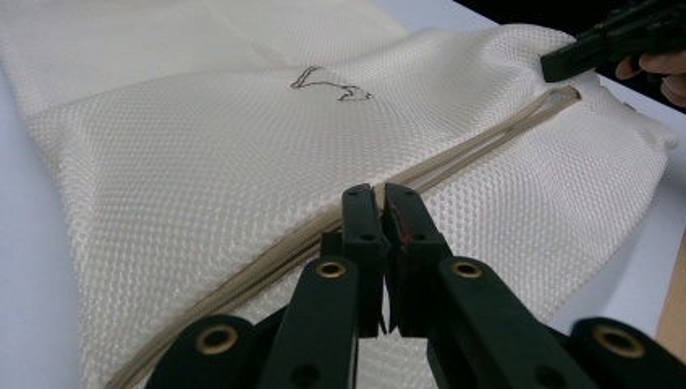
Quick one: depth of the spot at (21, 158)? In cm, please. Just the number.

21.7

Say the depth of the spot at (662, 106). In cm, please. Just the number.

42.9

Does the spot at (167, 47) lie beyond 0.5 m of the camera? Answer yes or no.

No.

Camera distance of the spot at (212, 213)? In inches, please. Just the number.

6.2

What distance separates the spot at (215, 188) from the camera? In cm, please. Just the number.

16.9

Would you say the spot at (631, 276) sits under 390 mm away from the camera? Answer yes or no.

Yes.

